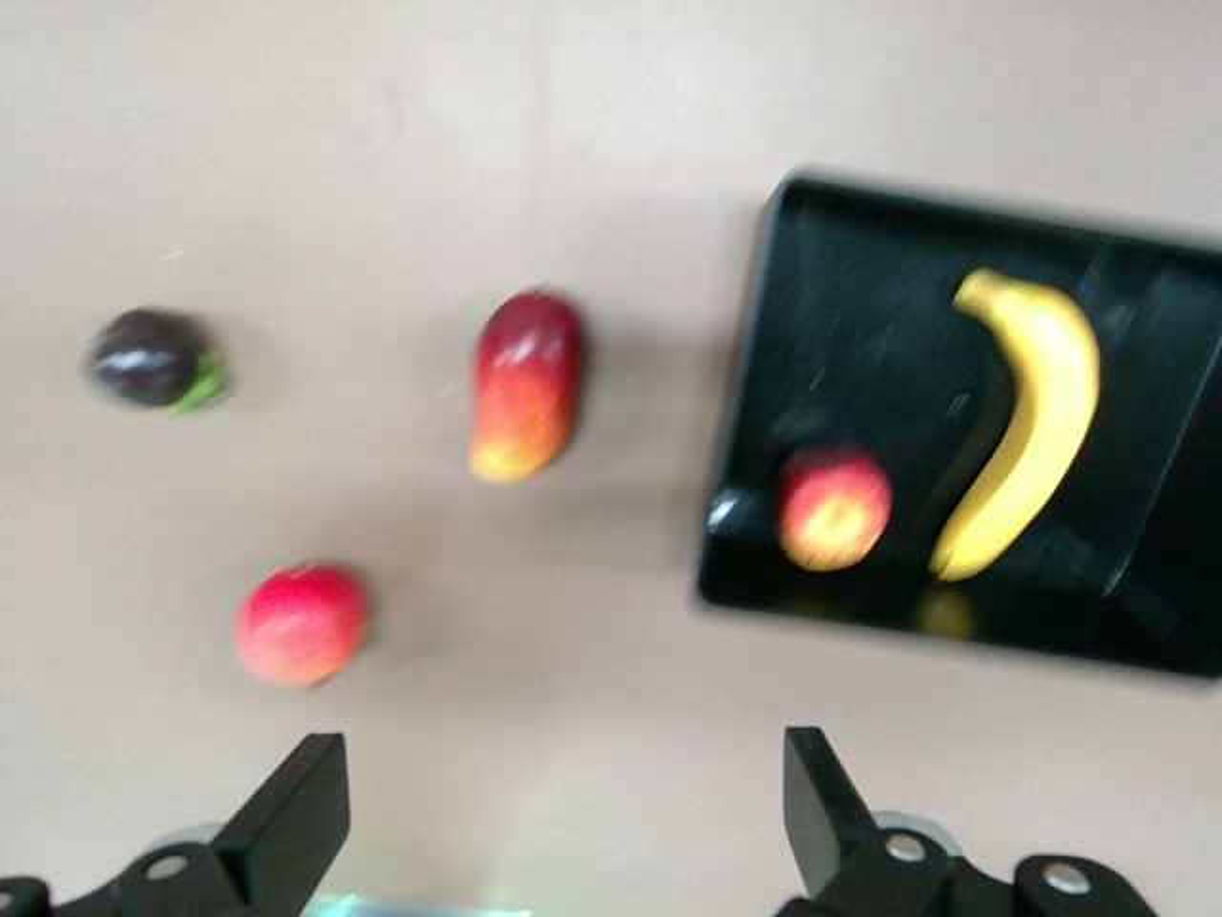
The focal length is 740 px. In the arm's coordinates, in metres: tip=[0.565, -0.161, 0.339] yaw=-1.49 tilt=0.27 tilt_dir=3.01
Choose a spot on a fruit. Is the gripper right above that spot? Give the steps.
Fruit: at (527, 354)
Where the gripper would land: (629, 378)
Gap right in the image ≈ -0.056 m
Gap up in the image ≈ 0.029 m
Image right, in the arm's axes = (cos(yaw), sin(yaw)) = (cos(-1.49), sin(-1.49)) = (0.081, -0.997)
Image up, in the arm's axes = (-sin(yaw), cos(yaw)) = (0.997, 0.081)
Move = gap right × image right + gap up × image up = -0.056 × (0.081, -0.997) + 0.029 × (0.997, 0.081) = (0.024, 0.058) m
Goal = tip + move = (0.565, -0.161) + (0.024, 0.058) = (0.589, -0.103) m
Distance to move = √(0.024² + 0.058²) = 0.063 m
Lined up (within 0.02 m)? 0.063 ≥ 0.02, so no
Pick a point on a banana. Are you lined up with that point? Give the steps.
Banana: at (1041, 329)
Where the gripper would land: (629, 378)
Gap right in the image ≈ 0.238 m
Gap up in the image ≈ 0.037 m
Image right, in the arm's axes = (cos(yaw), sin(yaw)) = (cos(-1.49), sin(-1.49)) = (0.081, -0.997)
Image up, in the arm's axes = (-sin(yaw), cos(yaw)) = (0.997, 0.081)
Move = gap right × image right + gap up × image up = 0.238 × (0.081, -0.997) + 0.037 × (0.997, 0.081) = (0.056, -0.234) m
Goal = tip + move = (0.565, -0.161) + (0.056, -0.234) = (0.621, -0.395) m
Distance to move = √(0.056² + (-0.234)²) = 0.241 m
Lined up (within 0.02 m)? 0.241 ≥ 0.02, so no
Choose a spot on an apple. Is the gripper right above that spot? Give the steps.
Apple: at (833, 516)
Where the gripper would land: (629, 378)
Gap right in the image ≈ 0.125 m
Gap up in the image ≈ -0.071 m
Image right, in the arm's axes = (cos(yaw), sin(yaw)) = (cos(-1.49), sin(-1.49)) = (0.081, -0.997)
Image up, in the arm's axes = (-sin(yaw), cos(yaw)) = (0.997, 0.081)
Move = gap right × image right + gap up × image up = 0.125 × (0.081, -0.997) + (-0.071) × (0.997, 0.081) = (-0.061, -0.130) m
Goal = tip + move = (0.565, -0.161) + (-0.061, -0.130) = (0.504, -0.291) m
Distance to move = √((-0.061)² + (-0.130)²) = 0.144 m
Lined up (within 0.02 m)? 0.144 ≥ 0.02, so no
